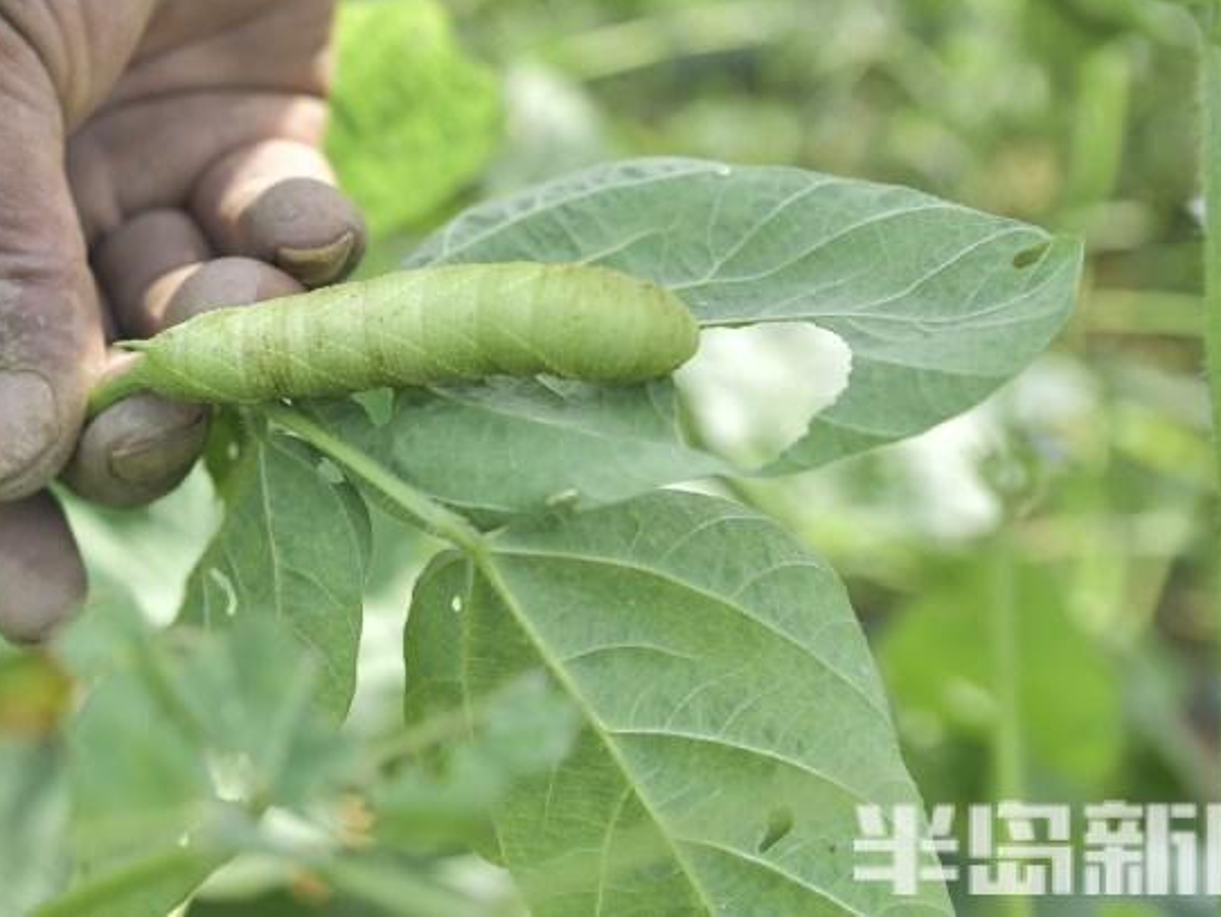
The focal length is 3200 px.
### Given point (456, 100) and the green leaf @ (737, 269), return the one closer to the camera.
green leaf @ (737, 269)

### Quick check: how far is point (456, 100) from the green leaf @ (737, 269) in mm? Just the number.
169

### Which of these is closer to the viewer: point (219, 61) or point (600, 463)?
point (600, 463)

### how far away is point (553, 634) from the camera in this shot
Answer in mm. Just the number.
442

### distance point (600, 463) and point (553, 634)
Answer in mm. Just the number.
31

